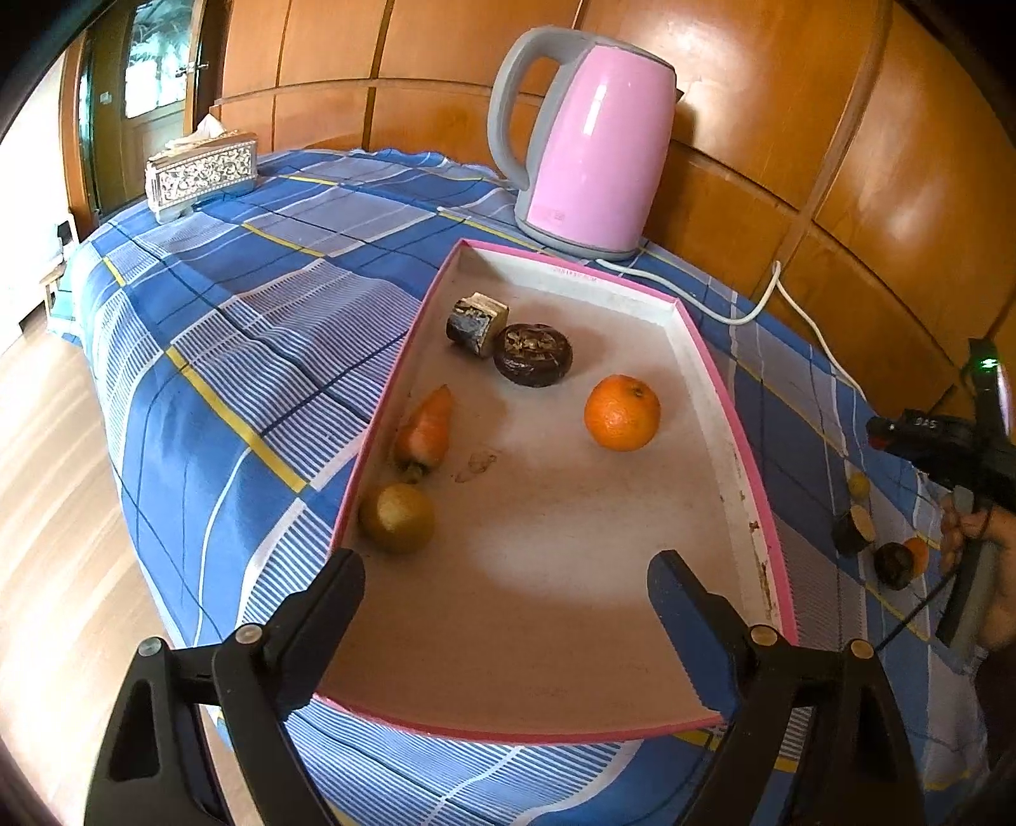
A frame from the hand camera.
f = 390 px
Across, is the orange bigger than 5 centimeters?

nope

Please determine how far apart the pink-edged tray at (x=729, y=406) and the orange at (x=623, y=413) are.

8.9 centimeters

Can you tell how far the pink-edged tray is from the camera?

20.9 centimeters

